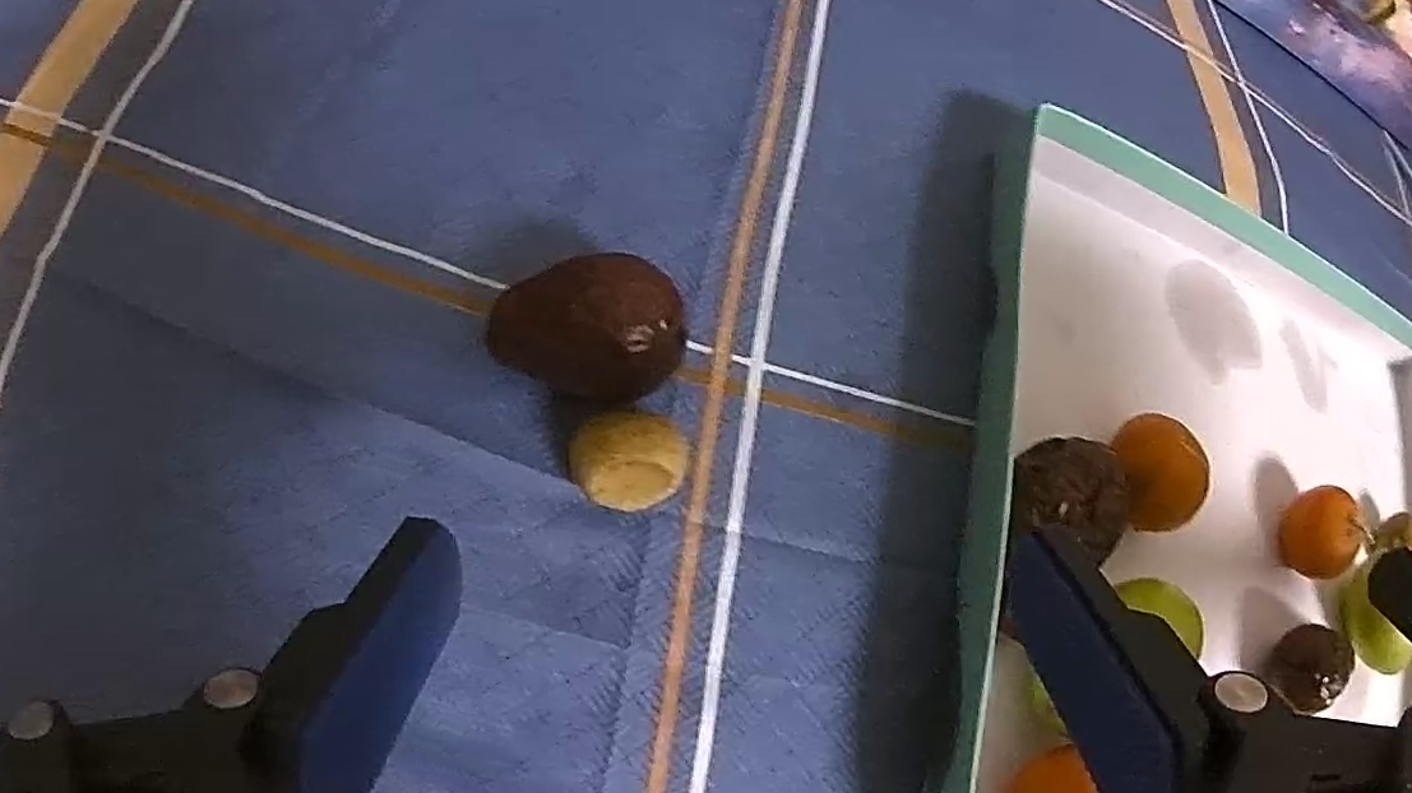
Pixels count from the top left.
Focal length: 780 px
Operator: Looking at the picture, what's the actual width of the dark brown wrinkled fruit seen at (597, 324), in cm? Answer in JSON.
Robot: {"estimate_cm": 4.4}
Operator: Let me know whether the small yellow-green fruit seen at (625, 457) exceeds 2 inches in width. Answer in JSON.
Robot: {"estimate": false}
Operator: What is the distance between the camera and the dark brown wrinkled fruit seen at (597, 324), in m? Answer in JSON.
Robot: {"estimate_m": 0.166}
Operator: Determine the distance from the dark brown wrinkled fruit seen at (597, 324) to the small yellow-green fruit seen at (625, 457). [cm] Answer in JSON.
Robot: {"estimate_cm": 2.9}
